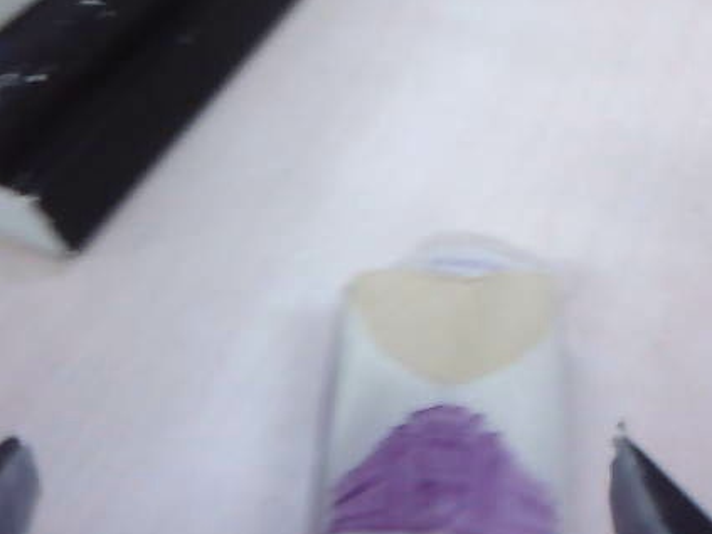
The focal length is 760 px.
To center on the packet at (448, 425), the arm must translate right.
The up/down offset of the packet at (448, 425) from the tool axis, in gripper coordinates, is 5.1 cm down.
